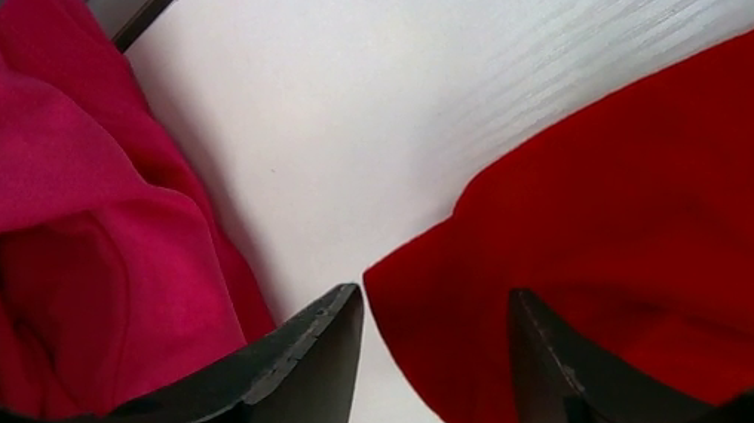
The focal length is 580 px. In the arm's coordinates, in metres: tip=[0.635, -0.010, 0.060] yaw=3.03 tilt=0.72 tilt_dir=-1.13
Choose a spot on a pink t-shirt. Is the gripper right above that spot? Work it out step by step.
Pink t-shirt: at (76, 220)
Where the gripper would land: (474, 263)
Error right in the picture ≈ -0.124 m
Error up in the picture ≈ 0.008 m
Picture right, in the arm's axes = (cos(yaw), sin(yaw)) = (cos(3.03), sin(3.03)) = (-0.994, 0.111)
Picture up, in the arm's axes = (-sin(yaw), cos(yaw)) = (-0.111, -0.994)
Move = error right × picture right + error up × picture up = -0.124 × (-0.994, 0.111) + 0.008 × (-0.111, -0.994) = (0.122, -0.022) m
New position = tip + move = (0.635, -0.010) + (0.122, -0.022) = (0.757, -0.032) m
Length of the move = √(0.122² + (-0.022)²) = 0.124 m
Lined up (within 0.02 m)? 0.124 ≥ 0.02, so no
